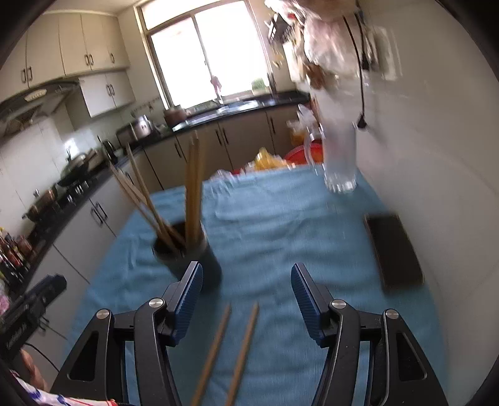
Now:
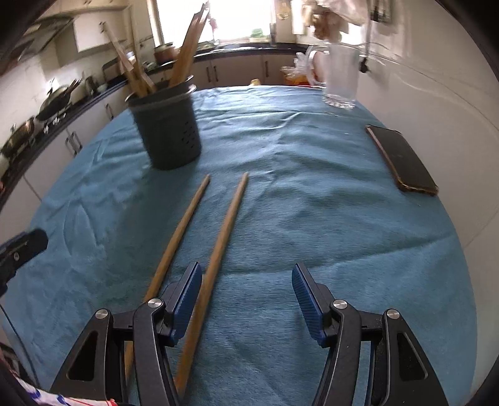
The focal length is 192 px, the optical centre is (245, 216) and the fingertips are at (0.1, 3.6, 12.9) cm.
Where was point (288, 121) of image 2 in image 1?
[293, 233]
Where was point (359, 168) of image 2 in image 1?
[349, 282]
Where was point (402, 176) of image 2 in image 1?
[389, 278]
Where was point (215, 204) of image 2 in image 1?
[237, 328]
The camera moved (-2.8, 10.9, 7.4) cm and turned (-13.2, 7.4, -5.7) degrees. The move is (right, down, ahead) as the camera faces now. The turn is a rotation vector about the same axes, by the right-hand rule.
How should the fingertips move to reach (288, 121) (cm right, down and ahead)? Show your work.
In image 1: (293, 233)
Lens distortion: too large to triangulate
Depth ≈ 28.1 cm
Right of the camera ≈ 6.9 cm
Down from the camera ≈ -15.5 cm
From the fingertips = (right, down, depth) - fingertips = (6.9, -15.5, 28.1) - (0.1, 3.6, 12.9) = (6.8, -19.1, 15.2) cm
Between the fingers? no
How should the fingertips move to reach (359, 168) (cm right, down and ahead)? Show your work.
In image 1: (349, 282)
Lens distortion: too large to triangulate
Depth ≈ 20.1 cm
Right of the camera ≈ 13.9 cm
Down from the camera ≈ -5.8 cm
From the fingertips = (right, down, depth) - fingertips = (13.9, -5.8, 20.1) - (0.1, 3.6, 12.9) = (13.8, -9.4, 7.2) cm
Between the fingers? no
